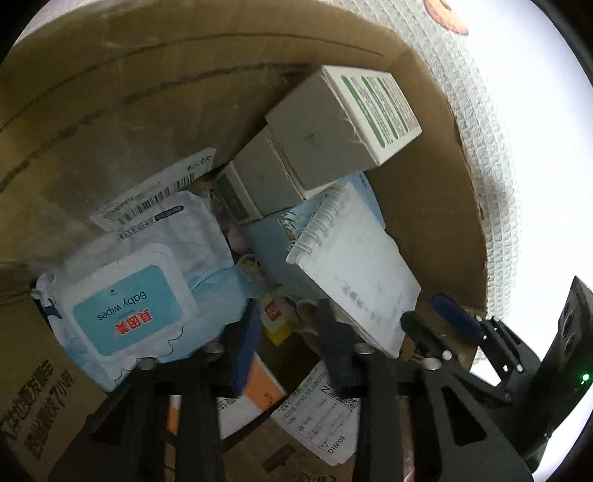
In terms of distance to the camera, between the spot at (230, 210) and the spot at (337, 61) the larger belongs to the spot at (230, 210).
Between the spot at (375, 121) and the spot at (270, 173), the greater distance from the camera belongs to the spot at (270, 173).
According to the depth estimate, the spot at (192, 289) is 6in from the camera.
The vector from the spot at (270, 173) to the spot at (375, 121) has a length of 3in.
